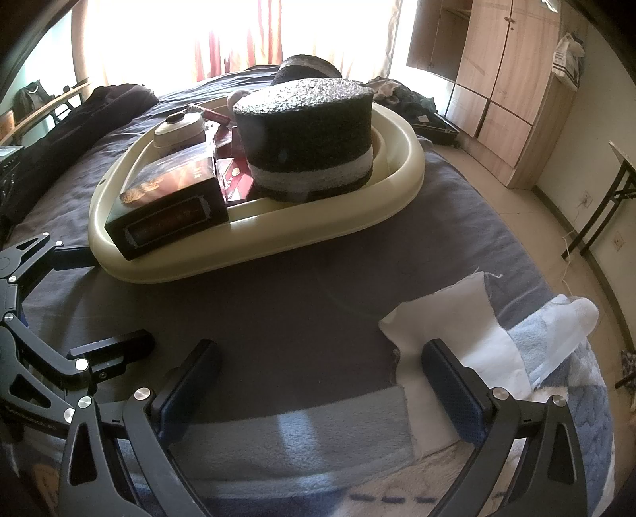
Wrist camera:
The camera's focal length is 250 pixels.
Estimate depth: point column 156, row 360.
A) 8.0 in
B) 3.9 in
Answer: B)
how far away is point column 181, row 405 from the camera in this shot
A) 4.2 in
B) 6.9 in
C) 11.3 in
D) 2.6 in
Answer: D)
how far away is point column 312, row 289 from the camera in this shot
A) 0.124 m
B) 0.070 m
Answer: A)
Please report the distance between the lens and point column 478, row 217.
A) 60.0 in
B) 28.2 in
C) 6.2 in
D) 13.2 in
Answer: C)
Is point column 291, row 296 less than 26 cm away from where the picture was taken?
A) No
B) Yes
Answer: B)
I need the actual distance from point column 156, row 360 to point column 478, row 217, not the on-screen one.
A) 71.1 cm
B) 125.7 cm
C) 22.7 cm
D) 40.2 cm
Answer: C)
